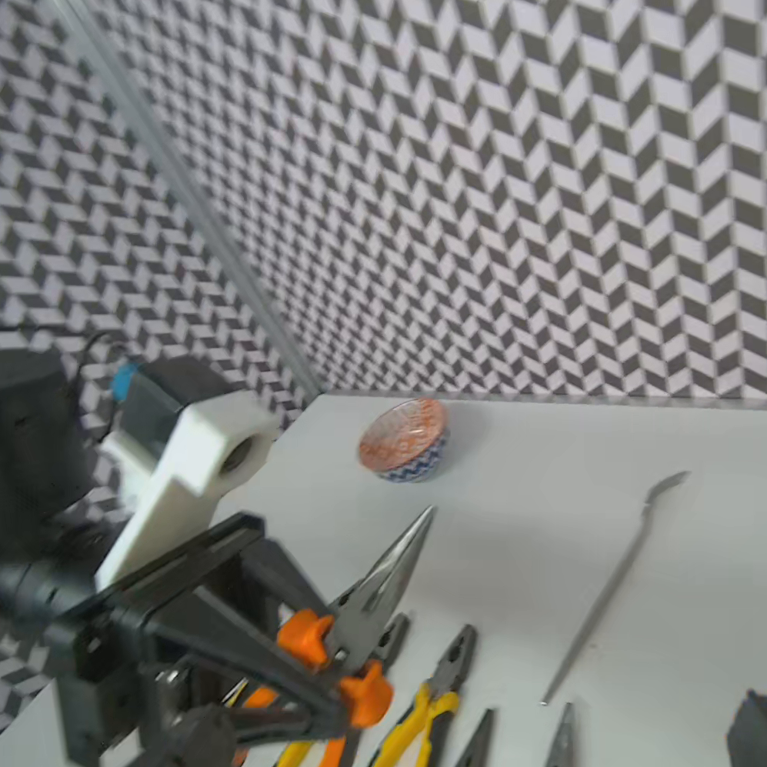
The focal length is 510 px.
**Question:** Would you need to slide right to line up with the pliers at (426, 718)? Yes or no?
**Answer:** No.

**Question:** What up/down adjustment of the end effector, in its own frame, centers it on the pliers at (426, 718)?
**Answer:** Down by 26.8 centimeters.

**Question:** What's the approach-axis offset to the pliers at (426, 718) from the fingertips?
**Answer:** Roughly 19.3 centimeters.

